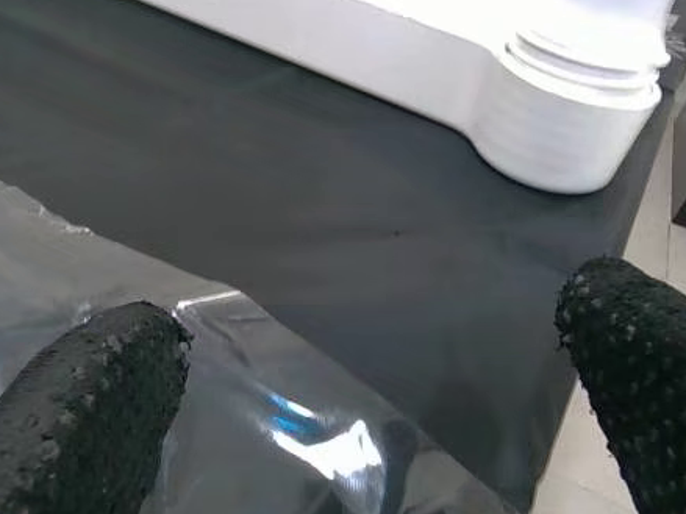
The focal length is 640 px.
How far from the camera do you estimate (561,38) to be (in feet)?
0.699

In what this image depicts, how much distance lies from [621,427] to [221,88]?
0.745ft

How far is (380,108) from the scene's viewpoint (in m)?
0.286

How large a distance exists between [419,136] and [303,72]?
0.066 metres

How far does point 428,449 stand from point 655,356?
0.267 feet

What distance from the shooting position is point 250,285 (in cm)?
18.4

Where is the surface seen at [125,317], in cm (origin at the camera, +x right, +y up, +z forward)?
(-3.0, -0.9, 8.9)

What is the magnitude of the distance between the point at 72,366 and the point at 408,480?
92 millimetres

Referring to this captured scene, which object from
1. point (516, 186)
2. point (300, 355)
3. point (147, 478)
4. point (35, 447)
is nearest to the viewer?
point (35, 447)

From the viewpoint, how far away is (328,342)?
0.174 metres

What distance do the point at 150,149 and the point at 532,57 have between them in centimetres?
13.7

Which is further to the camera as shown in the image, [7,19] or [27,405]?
[7,19]

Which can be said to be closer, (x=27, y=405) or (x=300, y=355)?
(x=27, y=405)

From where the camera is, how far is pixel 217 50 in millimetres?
300

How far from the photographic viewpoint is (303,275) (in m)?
0.195

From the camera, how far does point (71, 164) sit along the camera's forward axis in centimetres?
21.2

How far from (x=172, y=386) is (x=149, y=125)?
0.540 ft

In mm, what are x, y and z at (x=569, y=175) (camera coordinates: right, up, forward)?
(85, 30, 241)

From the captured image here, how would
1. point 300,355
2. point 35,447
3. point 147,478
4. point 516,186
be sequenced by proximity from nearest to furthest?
point 35,447, point 147,478, point 300,355, point 516,186

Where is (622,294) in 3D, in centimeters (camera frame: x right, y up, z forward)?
(4.0, -0.5, 9.1)

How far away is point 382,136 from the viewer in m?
0.268

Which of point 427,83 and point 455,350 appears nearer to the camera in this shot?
point 455,350

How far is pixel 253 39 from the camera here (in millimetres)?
298
